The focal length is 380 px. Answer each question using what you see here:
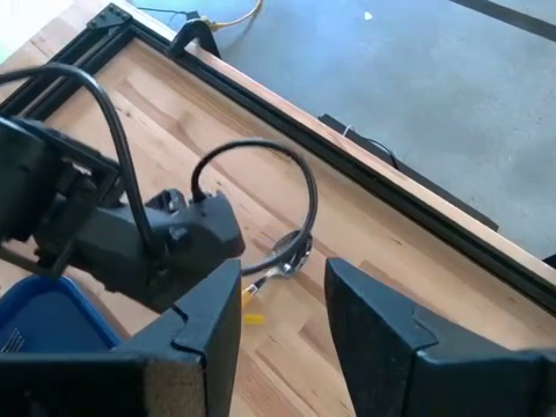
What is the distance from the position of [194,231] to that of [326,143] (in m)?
0.304

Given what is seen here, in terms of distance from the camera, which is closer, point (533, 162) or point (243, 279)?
point (243, 279)

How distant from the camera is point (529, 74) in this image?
149.7 centimetres

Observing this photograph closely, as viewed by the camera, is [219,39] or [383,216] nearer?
[383,216]

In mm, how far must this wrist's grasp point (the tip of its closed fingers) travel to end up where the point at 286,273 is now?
341

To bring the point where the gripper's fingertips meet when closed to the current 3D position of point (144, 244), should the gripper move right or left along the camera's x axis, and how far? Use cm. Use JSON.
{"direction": "left", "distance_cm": 7.8}

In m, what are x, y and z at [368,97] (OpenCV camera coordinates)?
(0.363, -0.446, 1.544)

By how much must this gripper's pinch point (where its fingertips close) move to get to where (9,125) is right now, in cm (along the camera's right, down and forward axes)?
(-15.4, -6.5, 9.1)

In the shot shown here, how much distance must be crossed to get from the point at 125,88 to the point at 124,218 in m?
0.449

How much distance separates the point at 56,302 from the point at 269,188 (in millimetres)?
311

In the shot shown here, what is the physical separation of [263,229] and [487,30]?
1.622 m

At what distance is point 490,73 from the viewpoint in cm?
152.1

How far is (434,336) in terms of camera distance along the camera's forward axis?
6.6cm

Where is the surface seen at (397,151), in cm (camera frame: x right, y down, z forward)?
(44.4, -21.4, 143.7)

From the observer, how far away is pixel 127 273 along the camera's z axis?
209 millimetres

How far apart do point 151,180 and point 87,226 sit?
31.2 centimetres

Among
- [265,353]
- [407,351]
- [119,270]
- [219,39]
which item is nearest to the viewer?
[407,351]

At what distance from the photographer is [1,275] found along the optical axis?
0.489 m

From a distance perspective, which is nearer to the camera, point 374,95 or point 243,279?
point 243,279

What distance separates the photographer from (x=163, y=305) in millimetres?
214

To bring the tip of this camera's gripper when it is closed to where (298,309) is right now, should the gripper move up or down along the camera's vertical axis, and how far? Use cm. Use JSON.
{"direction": "down", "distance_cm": 9.6}

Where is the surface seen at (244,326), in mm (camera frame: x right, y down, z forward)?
(-38, 135, 430)

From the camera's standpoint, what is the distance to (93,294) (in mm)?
464

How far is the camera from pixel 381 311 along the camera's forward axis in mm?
75

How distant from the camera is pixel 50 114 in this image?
587 millimetres

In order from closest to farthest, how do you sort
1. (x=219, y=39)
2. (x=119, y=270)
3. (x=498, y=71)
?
(x=119, y=270) < (x=498, y=71) < (x=219, y=39)

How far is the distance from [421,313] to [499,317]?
15.64 inches
